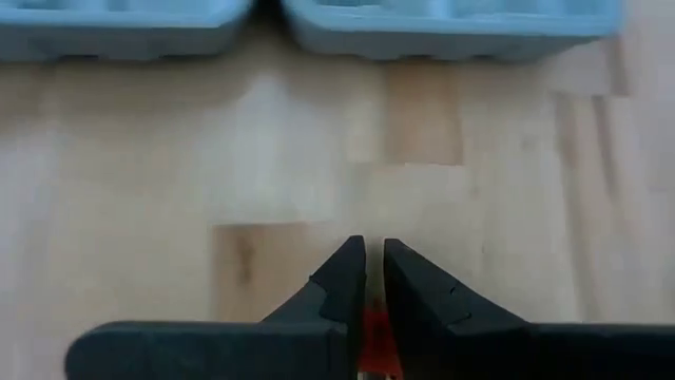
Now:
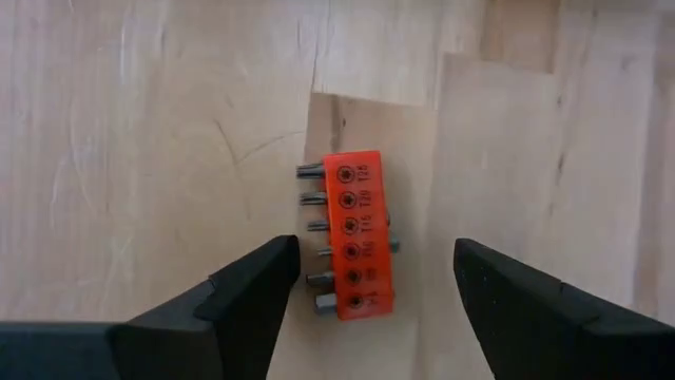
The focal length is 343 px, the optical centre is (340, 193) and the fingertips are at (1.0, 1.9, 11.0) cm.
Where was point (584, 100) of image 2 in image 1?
[497, 184]
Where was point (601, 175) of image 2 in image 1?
[527, 254]
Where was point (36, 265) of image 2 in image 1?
out of view
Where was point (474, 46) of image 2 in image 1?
[378, 152]
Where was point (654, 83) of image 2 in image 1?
[560, 156]
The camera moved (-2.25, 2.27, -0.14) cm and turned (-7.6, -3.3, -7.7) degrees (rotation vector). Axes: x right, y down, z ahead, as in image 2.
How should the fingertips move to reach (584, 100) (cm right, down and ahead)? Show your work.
In image 1: (497, 184)
Lens distortion: small
Without the rotation = (497, 184) rotated by (7.6, 3.3, 7.7) degrees = (526, 161)
Shift in y = 161 − 100 = 61 px
Pixels from centre = 161 − 193 = -32 px
Depth = (focal length × move down − pixels from centre × move ahead) ÷ shift = (343 × 2.27 − (-32) × (-0.14)) ÷ 61 = (778.61 − 4.48) ÷ 61 = 774.13 ÷ 61 = 12.7 cm
Right of the camera ≈ 9.2 cm
Down from the camera ≈ -3.5 cm
From the fingertips = (right, down, depth) − fingertips = (9.2, -3.5, 12.7) − (1.0, 1.9, 11.0) = (8.2, -5.4, 1.7) cm
Would the fingertips close on that exact spot? no
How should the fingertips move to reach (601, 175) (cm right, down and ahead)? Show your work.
In image 1: (527, 254)
Lens distortion: small
Without the rotation = (527, 254) rotated by (7.6, 3.3, 7.7) degrees = (542, 235)
Shift in y = 235 − 175 = 60 px
Pixels from centre = 235 − 193 = 42 px
Depth = (focal length × move down − pixels from centre × move ahead) ÷ shift = (343 × 2.27 − 42 × (-0.14)) ÷ 60 = (778.61 − (-5.88)) ÷ 60 = 784.49 ÷ 60 = 13.1 cm
Right of the camera = (x − centre x) × depth ÷ focal length = (601 − 340) × 13.1 ÷ 343 = 10.0 cm
Down from the camera = (y − centre y) × depth ÷ focal length = (175 − 193) × 13.1 ÷ 343 = -0.7 cm
From the fingertips = (right, down, depth) − fingertips = (10.0, -0.7, 13.1) − (1.0, 1.9, 11.0) = (9.0, -2.6, 2.1) cm
Would the fingertips close on that exact spot? no
